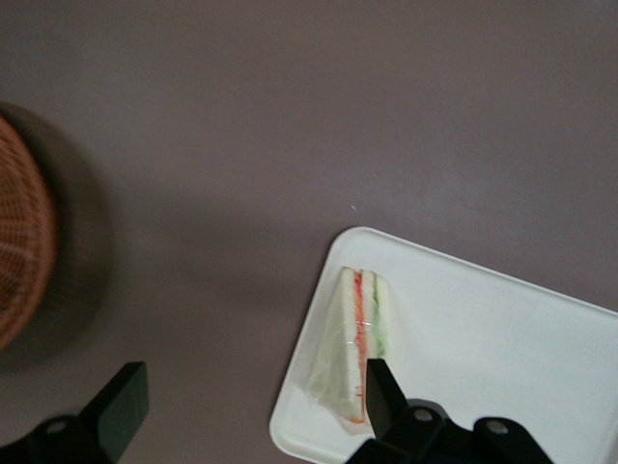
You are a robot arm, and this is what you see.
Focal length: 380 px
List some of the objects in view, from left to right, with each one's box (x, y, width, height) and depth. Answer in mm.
brown wicker basket: [0, 117, 55, 233], 384 mm
white tray: [270, 227, 348, 237], 407 mm
wrapped sandwich: [308, 267, 82, 157], 362 mm

